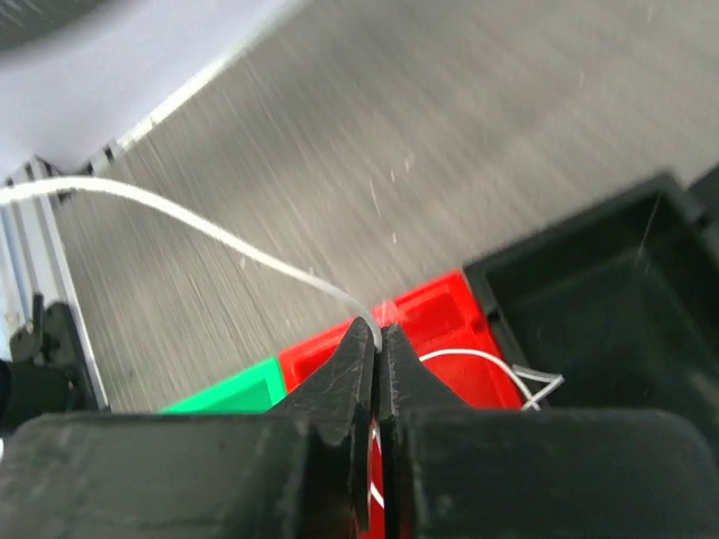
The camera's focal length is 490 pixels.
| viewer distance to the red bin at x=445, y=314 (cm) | 28.9 |
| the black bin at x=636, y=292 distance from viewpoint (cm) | 29.6 |
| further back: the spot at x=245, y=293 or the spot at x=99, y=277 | spot at x=99, y=277 |
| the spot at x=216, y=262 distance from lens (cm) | 44.2 |
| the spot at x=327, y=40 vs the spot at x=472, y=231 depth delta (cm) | 12.3 |
